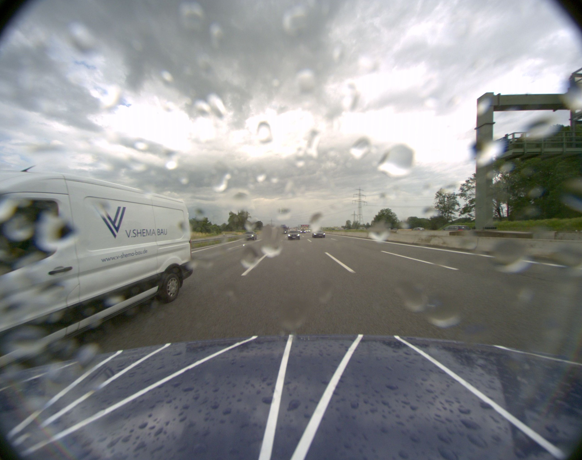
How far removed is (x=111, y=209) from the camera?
3.21 meters

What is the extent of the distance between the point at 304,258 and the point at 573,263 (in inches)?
412

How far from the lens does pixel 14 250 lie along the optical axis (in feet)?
8.02

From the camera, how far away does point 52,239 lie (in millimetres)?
2549

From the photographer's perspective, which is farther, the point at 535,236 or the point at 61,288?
the point at 535,236

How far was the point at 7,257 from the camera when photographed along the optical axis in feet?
7.95

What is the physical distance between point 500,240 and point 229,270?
44.1 ft

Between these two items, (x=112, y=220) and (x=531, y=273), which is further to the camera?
(x=531, y=273)

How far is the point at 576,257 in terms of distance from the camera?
24.6ft

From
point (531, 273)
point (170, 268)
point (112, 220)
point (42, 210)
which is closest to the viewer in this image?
point (42, 210)

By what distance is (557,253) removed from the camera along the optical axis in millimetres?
8075

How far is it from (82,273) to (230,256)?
35.6 feet

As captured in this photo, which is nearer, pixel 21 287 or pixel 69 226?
pixel 21 287

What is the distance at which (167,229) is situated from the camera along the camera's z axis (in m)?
4.55

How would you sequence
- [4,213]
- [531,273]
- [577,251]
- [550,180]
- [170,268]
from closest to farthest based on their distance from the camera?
[4,213] → [170,268] → [531,273] → [577,251] → [550,180]

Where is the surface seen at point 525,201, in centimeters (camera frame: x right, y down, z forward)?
(7080, -858, 6184)

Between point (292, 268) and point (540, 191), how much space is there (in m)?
102

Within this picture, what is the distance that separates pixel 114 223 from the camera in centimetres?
320

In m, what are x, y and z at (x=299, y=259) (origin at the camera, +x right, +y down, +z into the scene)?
(0.45, 1.61, 11.08)

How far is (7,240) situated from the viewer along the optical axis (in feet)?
7.29

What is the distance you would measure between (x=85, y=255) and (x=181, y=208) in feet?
9.00

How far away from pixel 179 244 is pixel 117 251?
183cm

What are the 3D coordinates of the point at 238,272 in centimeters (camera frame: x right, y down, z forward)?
(-216, 172, 841)
